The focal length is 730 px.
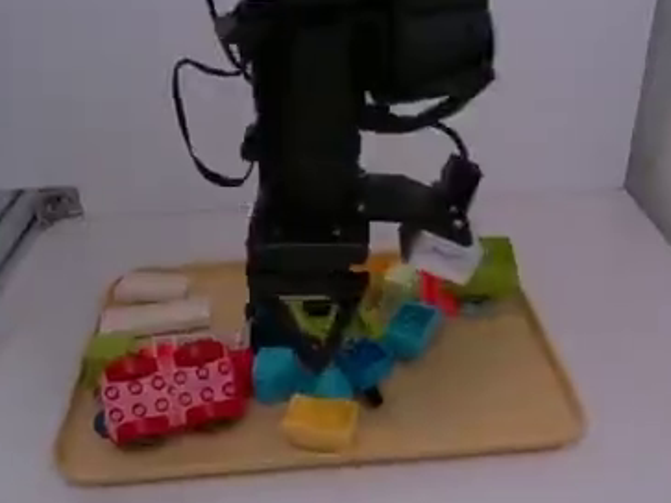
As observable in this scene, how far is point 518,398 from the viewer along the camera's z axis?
0.541m

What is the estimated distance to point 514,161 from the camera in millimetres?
822

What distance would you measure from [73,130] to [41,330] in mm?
246

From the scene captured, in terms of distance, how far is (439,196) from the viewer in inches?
16.65

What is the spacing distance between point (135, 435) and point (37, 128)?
429 millimetres

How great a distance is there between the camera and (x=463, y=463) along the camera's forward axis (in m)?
0.492

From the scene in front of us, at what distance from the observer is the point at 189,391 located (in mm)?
510

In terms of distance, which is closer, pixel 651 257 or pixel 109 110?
pixel 651 257

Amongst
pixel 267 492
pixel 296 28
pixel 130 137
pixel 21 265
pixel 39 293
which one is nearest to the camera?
pixel 296 28

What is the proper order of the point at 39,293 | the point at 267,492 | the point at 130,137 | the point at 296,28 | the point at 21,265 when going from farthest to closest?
the point at 130,137 → the point at 21,265 → the point at 39,293 → the point at 267,492 → the point at 296,28

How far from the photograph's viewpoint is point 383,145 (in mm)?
806

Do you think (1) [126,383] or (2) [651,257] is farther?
(2) [651,257]

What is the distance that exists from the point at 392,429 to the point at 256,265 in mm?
196

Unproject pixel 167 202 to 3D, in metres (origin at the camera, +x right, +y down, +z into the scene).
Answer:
(-0.192, -0.055, 0.834)

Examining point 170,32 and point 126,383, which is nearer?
point 126,383

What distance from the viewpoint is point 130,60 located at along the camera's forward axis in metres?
0.753

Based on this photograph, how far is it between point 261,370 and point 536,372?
215 millimetres

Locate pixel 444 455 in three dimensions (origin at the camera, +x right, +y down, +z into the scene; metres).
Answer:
(0.076, 0.142, 0.496)

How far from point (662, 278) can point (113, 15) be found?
0.591 m

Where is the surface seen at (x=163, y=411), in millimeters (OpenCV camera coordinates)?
(-120, 112, 503)

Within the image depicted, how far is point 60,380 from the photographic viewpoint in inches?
23.07

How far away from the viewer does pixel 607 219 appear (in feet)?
2.568

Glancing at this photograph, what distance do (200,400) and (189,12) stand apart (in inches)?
16.18
